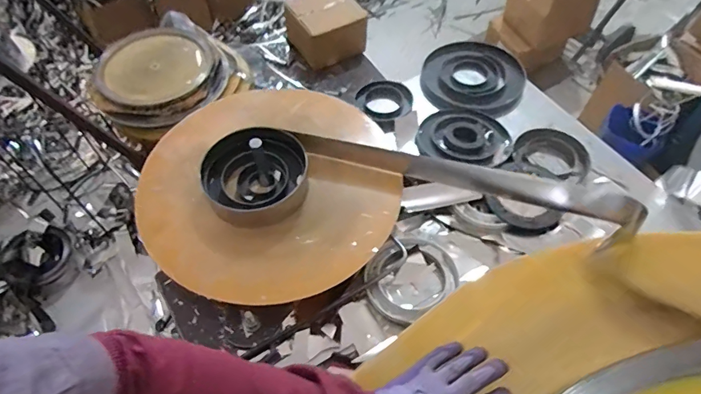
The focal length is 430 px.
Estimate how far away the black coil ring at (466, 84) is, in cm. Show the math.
Edges: (419, 79), (526, 79)
Real size ≈ 20.8 cm
Size in pixels = 526 − 419 = 107 px
Distance = focal length × real size / size in pixels = 430 × 20.8 / 107 = 83.6 cm
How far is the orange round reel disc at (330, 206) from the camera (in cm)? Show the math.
Edges: (134, 198), (401, 196)
Real size ≈ 40.3 cm
Size in pixels = √((401 − 134)² + (198 − 196)²) = 267 px
Distance = focal length × real size / size in pixels = 430 × 40.3 / 267 = 64.9 cm
